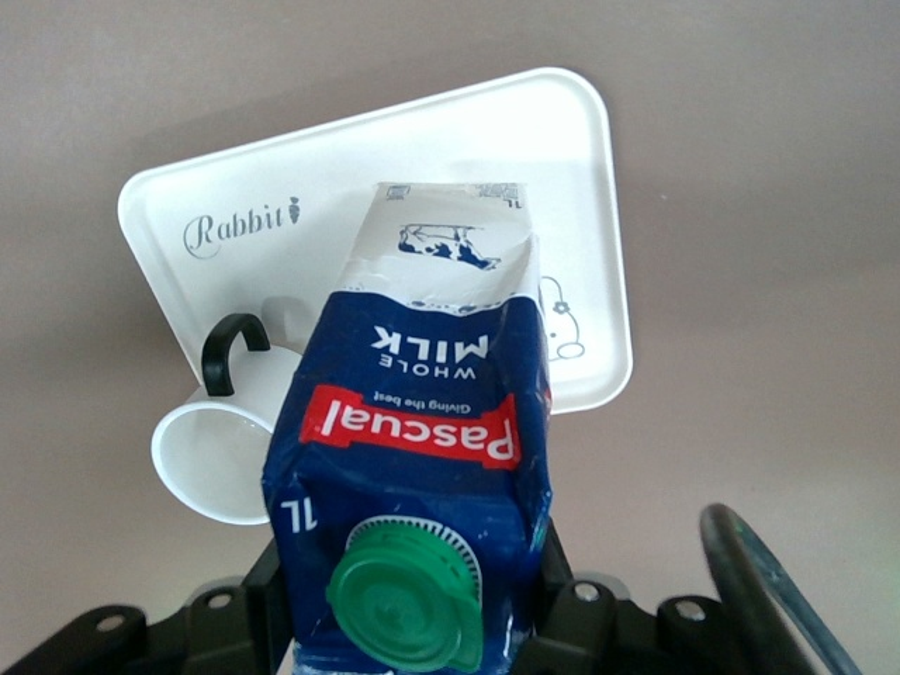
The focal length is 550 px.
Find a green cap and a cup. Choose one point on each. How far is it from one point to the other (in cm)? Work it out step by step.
Green cap: pixel (401, 594), depth ≈ 11.2 cm
Cup: pixel (211, 443), depth ≈ 37.5 cm
Offset in the image plane ≈ 15.8 cm
Depth offset = 37.5 - 11.2 = 26.3 cm
Distance = √(offset in the image plane² + depth offset²) = √(15.8² + 26.3²) = 30.7 cm
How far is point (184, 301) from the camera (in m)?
0.377
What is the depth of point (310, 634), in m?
0.125
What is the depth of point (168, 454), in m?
0.341
